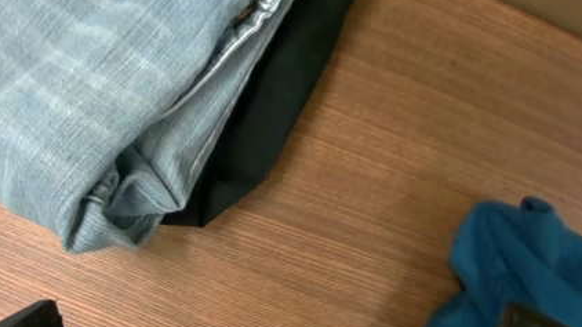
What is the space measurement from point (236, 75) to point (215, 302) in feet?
0.507

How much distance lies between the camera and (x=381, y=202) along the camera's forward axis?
33.5 cm

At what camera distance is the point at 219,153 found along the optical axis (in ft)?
0.956

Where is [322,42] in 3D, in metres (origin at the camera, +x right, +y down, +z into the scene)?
(0.021, -0.082, 0.304)

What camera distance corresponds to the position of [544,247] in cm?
30.8

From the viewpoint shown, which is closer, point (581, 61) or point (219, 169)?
point (219, 169)

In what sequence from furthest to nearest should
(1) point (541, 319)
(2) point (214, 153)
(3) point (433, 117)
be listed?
1. (3) point (433, 117)
2. (2) point (214, 153)
3. (1) point (541, 319)

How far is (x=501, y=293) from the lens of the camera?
305 mm

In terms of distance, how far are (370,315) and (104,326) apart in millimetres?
183

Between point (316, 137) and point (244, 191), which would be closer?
point (244, 191)

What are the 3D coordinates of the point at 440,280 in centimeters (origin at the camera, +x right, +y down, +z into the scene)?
(11.0, 8.6, 33.0)

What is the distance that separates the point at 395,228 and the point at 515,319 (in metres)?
0.247

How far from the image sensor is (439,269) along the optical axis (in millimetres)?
332

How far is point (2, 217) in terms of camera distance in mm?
297

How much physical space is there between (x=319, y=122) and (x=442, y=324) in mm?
167

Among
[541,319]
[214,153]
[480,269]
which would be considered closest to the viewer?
[541,319]

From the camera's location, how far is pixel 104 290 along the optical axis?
0.299m

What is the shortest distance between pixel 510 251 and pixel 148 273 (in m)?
0.249

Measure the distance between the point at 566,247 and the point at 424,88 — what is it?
0.152m

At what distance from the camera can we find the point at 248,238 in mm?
317

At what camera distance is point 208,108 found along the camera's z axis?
26.5 cm

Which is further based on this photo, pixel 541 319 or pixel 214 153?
pixel 214 153

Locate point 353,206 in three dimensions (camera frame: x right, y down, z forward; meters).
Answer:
(0.046, 0.032, 0.331)
